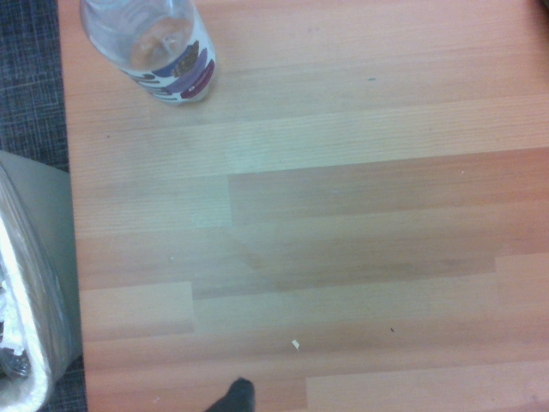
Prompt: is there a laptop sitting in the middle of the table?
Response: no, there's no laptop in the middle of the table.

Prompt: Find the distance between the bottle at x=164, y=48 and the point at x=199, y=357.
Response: 254 millimetres.

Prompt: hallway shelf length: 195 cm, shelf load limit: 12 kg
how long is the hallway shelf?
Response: 195 cm

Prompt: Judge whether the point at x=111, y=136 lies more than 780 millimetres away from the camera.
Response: No.

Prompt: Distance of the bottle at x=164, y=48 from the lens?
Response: 326 millimetres.

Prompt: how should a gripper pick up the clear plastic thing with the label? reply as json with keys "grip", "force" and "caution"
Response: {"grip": "around the sides of the body", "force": "gentle", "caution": "thin plastic can crumple if squeezed too hard"}

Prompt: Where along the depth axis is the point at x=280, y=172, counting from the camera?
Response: 444 millimetres.

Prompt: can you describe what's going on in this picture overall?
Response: it's a view looking down at a wooden tabletop made of light and reddish-brown strips, mostly empty apart from a few tiny specks. a clear plastic bottle with a colorful label is near the top left. off the left edge of the table there's a pale bin-like container with a clear plastic liner, with dark carpet-like flooring around it.

